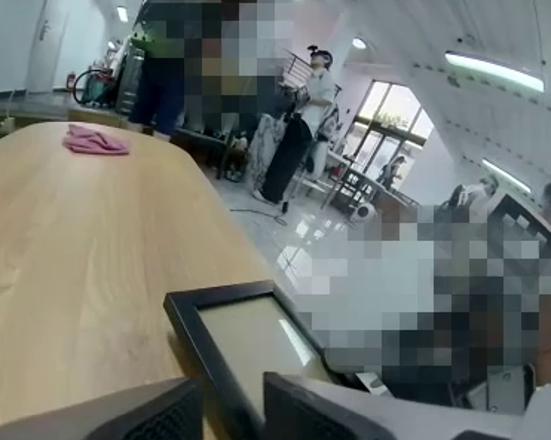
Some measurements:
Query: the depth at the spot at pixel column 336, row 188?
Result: ~158.5in.
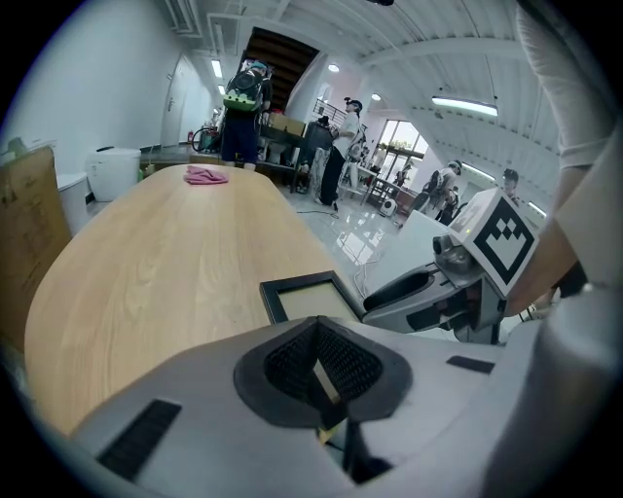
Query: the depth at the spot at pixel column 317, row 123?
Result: ~91.9in.
